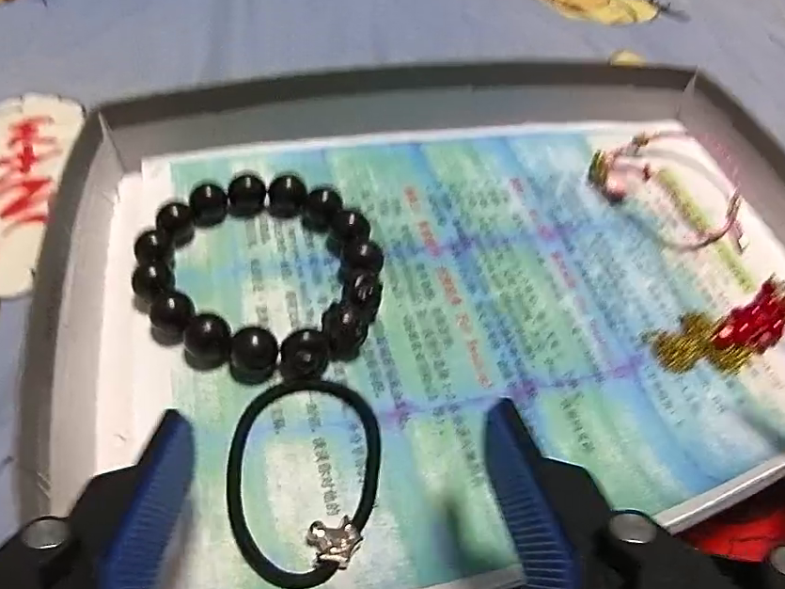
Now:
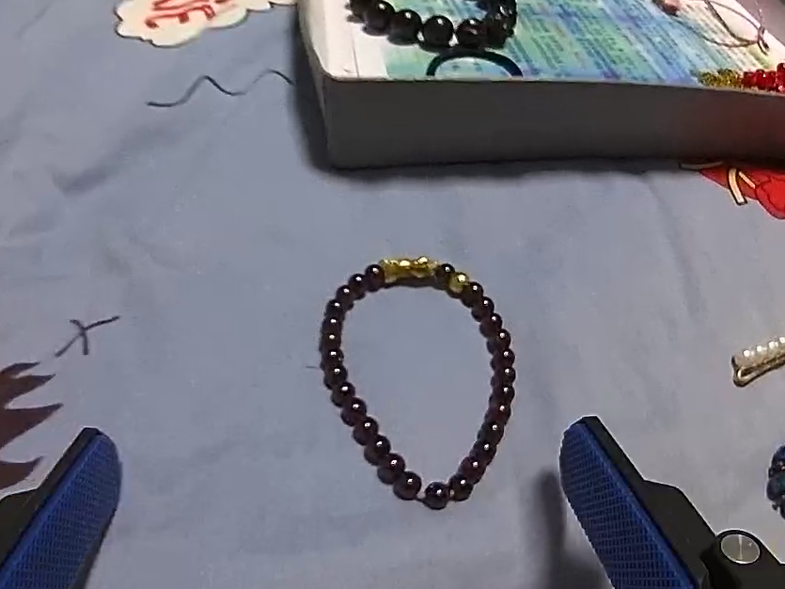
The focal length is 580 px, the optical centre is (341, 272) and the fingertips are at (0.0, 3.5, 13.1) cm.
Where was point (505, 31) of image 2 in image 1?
[361, 327]
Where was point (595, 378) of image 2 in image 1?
out of view
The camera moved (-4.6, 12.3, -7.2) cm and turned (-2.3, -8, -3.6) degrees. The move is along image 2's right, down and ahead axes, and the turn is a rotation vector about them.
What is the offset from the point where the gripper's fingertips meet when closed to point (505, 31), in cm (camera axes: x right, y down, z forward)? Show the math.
Match in image 1: (361, 327)
Lens distortion: too large to triangulate
Depth by eye ~ 24.2 cm
Right of the camera ~ 7.5 cm
Down from the camera ~ -11.0 cm
From the fingertips = (right, down, depth) - fingertips = (7.5, -11.0, 24.2) - (0.0, 3.5, 13.1) = (7.5, -14.5, 11.1) cm
Would the fingertips close on that exact spot? no
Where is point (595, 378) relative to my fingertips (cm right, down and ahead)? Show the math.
Match in image 1: out of view, so can't triangulate
Depth by eye ~ 13.8 cm
Right of the camera ~ 6.6 cm
Down from the camera ~ 2.7 cm
From the fingertips = (right, down, depth) - fingertips = (6.6, 2.7, 13.8) - (0.0, 3.5, 13.1) = (6.6, -0.8, 0.7) cm
Would the fingertips close on that exact spot? no
